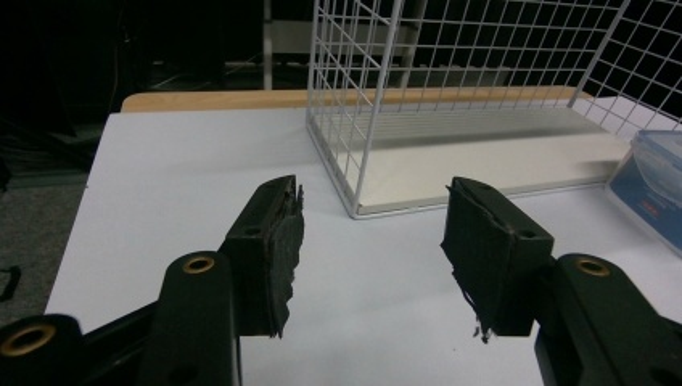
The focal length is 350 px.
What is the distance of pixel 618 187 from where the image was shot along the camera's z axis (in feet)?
1.185

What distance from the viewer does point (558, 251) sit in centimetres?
29.1

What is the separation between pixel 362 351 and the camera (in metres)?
0.206

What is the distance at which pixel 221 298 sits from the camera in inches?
2.40

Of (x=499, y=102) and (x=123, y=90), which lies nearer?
(x=499, y=102)

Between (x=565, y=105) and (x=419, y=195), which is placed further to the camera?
(x=565, y=105)

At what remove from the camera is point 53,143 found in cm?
109.6

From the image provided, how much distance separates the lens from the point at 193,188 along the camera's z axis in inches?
11.76

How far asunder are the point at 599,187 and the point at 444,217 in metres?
0.206

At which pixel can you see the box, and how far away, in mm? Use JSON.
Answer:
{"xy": [655, 188], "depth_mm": 325}

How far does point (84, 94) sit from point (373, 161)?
49.83 inches

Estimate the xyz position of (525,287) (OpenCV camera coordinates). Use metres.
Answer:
(0.041, 0.021, 0.077)

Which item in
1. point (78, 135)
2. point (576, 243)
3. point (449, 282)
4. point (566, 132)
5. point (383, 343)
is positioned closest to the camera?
point (383, 343)

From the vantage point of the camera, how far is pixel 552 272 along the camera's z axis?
0.074 metres

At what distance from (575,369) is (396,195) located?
0.792 ft

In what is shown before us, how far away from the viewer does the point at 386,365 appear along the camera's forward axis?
0.659 feet

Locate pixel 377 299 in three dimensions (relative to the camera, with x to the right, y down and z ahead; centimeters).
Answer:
(2.4, 7.2, 23.4)

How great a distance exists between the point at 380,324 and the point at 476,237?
0.151 metres
